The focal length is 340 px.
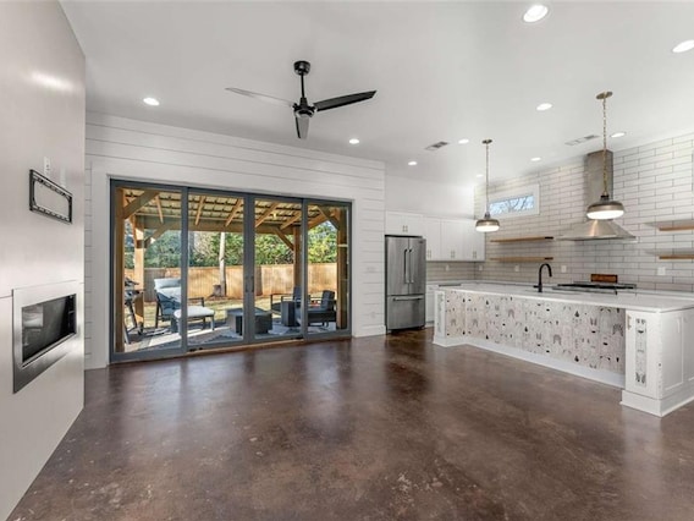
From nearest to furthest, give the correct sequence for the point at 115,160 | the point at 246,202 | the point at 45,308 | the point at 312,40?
the point at 45,308 → the point at 312,40 → the point at 115,160 → the point at 246,202

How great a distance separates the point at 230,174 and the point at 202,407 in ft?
10.9

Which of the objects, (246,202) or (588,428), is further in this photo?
(246,202)

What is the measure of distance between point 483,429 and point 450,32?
10.7 ft

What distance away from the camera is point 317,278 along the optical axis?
239 inches

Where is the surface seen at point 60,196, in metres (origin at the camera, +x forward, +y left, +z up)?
(2.59, 2.14, 0.48)

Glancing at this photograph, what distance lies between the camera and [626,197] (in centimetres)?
552

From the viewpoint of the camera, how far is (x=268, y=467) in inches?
91.1

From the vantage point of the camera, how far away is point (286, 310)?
19.4ft

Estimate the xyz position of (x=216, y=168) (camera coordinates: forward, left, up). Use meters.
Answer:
(5.09, 1.92, 1.36)

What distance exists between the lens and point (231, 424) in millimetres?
2920

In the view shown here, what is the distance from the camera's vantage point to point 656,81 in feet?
11.4

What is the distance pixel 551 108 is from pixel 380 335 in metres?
4.33

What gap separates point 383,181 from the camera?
6.54 metres

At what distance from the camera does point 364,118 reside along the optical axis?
14.7ft

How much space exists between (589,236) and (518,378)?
99.1 inches

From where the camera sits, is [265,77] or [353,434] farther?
[265,77]

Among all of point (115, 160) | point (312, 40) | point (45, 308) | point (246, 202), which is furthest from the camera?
point (246, 202)

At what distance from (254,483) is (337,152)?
500 centimetres

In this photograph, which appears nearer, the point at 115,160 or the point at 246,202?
the point at 115,160

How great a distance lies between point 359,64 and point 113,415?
12.9ft

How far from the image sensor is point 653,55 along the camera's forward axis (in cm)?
304

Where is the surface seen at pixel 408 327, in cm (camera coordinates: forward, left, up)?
(679, -122, -132)
